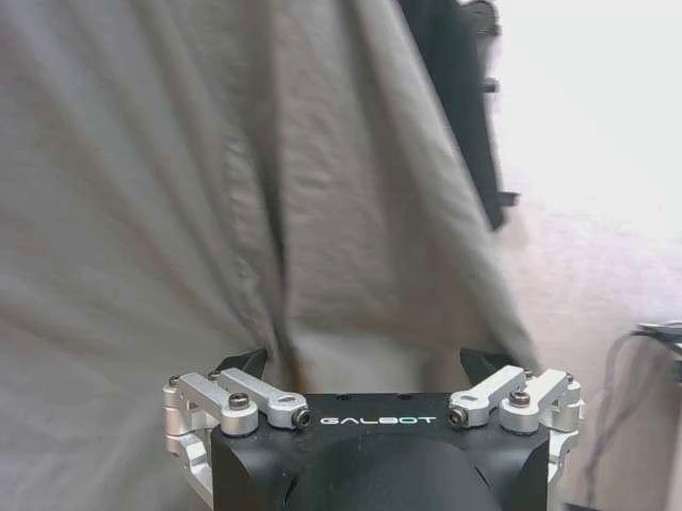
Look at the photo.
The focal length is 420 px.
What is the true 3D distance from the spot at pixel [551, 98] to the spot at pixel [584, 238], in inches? 11.7
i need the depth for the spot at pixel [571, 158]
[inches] 33.4
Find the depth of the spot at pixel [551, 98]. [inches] 32.8
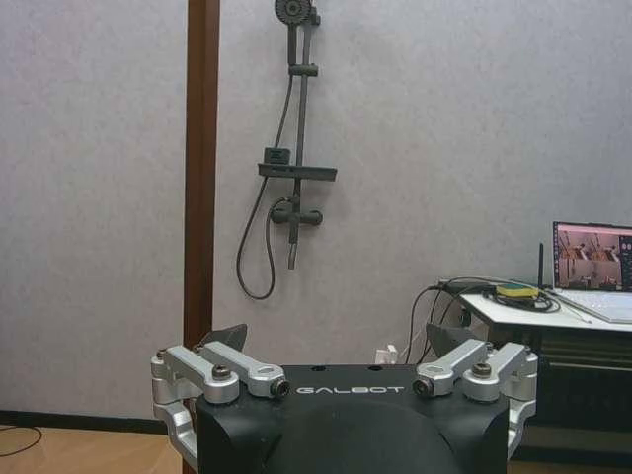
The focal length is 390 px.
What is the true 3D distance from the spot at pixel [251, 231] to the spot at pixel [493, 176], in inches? 37.0
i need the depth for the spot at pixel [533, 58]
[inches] 55.3
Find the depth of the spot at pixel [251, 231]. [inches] 58.7
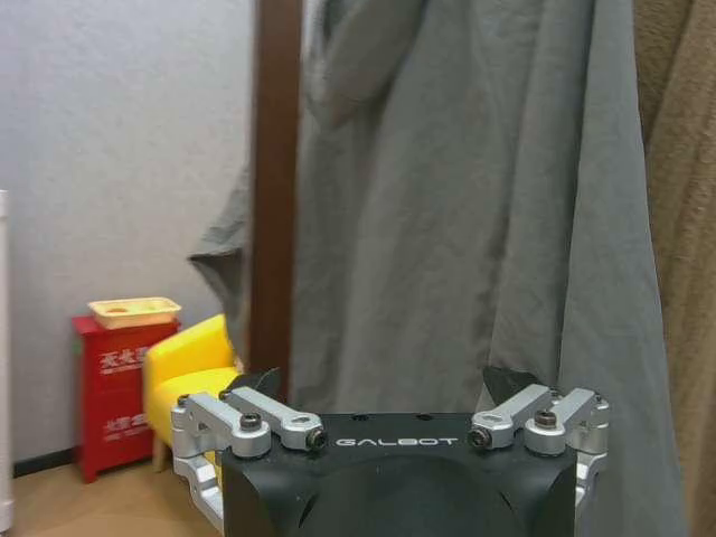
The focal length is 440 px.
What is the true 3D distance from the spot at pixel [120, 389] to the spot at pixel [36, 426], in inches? 13.7
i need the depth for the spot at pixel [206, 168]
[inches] 76.5
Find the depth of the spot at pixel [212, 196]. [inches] 77.9
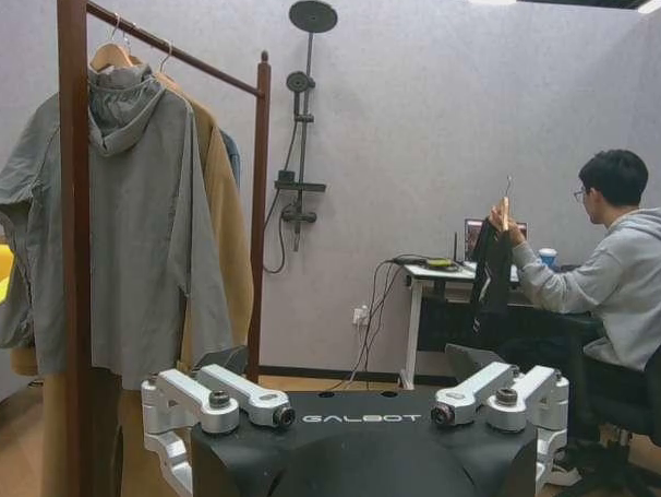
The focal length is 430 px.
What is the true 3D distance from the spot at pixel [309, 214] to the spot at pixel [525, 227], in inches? 45.6
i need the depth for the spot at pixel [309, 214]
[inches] 93.7
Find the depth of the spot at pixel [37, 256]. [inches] 36.9
